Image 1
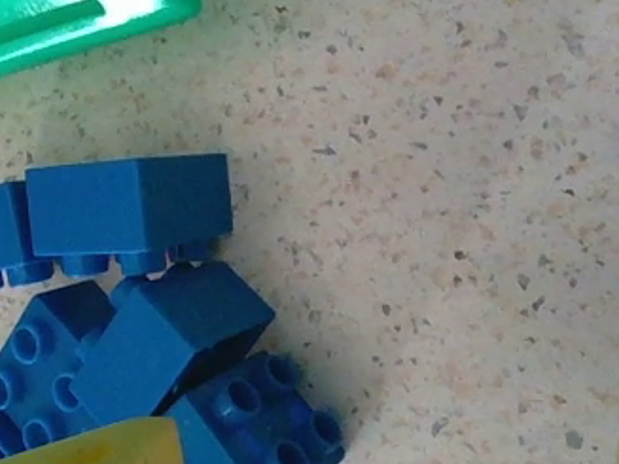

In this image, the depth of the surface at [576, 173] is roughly 14.2 cm.
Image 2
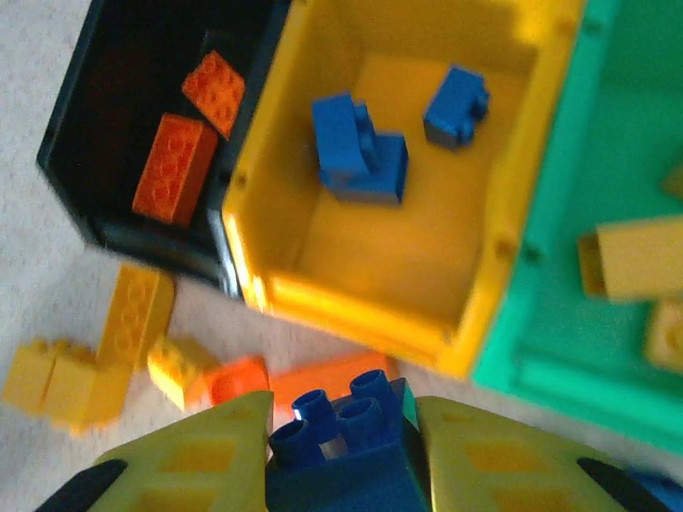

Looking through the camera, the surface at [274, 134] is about 18.8 cm away.
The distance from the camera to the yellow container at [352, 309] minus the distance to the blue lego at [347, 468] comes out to 12.6 cm.
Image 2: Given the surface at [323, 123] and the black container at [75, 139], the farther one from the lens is the black container at [75, 139].
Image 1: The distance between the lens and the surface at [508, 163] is 14.8 cm.
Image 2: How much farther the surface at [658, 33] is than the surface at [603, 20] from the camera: 2.3 cm.
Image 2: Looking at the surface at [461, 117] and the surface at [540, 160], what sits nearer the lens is the surface at [540, 160].
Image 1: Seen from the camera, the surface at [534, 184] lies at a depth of 14.7 cm.
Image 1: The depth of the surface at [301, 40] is 16.6 cm.
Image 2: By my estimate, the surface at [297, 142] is 20.7 cm from the camera.
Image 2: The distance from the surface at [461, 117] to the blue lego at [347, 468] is 18.3 cm.
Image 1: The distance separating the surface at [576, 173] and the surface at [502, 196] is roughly 1.6 cm.
